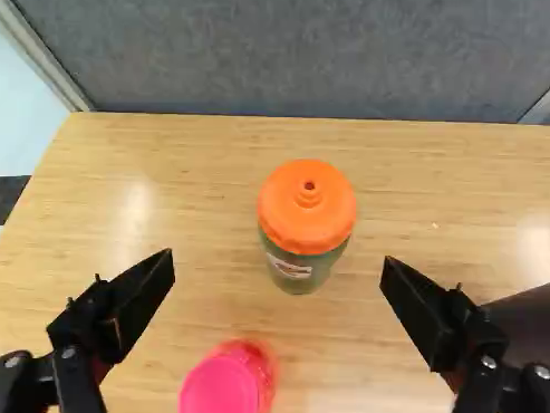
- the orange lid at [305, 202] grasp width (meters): 0.066
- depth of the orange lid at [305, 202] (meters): 0.170
